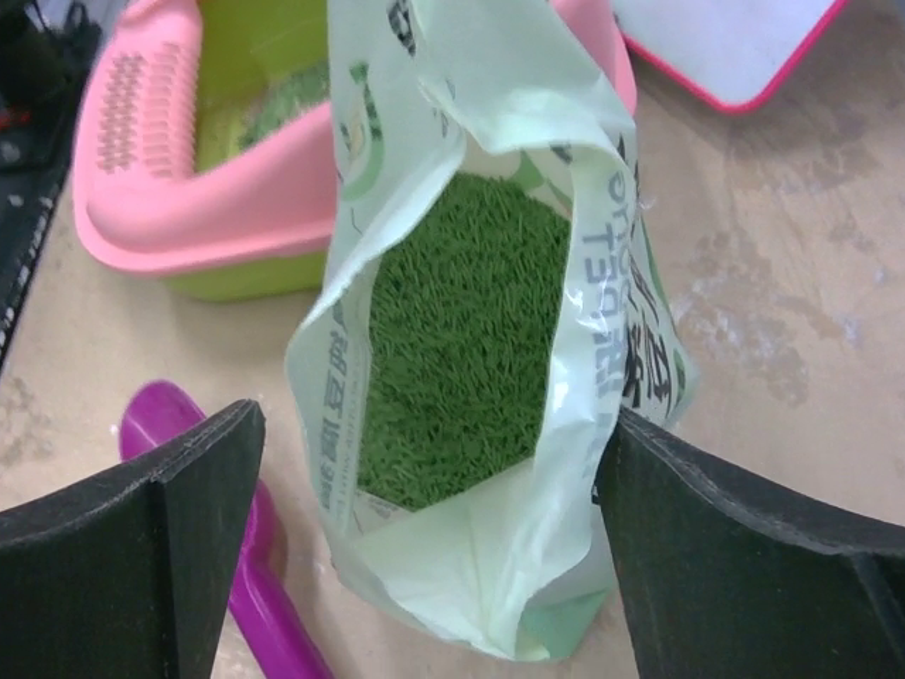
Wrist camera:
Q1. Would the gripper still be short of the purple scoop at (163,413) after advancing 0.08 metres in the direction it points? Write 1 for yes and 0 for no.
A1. 1

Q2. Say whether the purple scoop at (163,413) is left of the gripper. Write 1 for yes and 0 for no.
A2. 1

